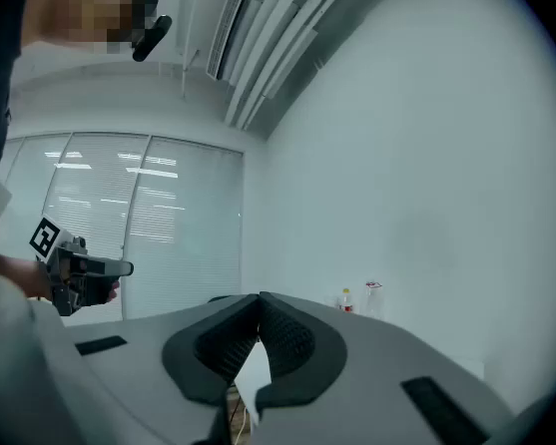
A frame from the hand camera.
Camera distance of the point at <232, 155>?
1.65 meters
Say the depth of the point at <194, 264>.
1.23 meters
What's the range from the camera to the point at <204, 148>?
1.49 meters
